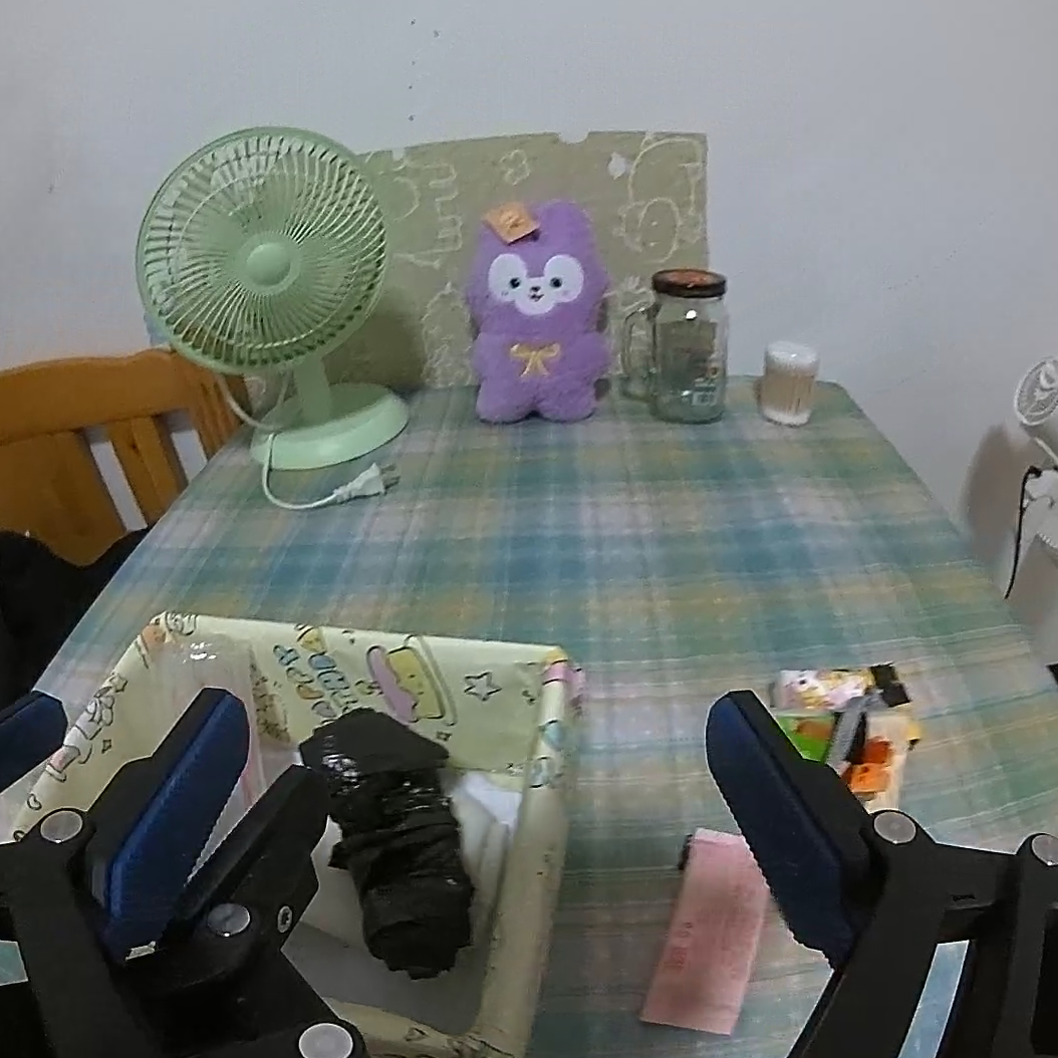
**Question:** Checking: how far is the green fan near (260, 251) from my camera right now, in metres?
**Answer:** That's 0.431 metres.

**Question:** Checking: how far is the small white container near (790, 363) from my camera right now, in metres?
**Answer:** That's 0.532 metres.

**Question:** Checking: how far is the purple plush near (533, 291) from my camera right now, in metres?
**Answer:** That's 0.561 metres.

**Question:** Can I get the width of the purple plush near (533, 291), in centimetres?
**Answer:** I'd put it at 12.6 centimetres.

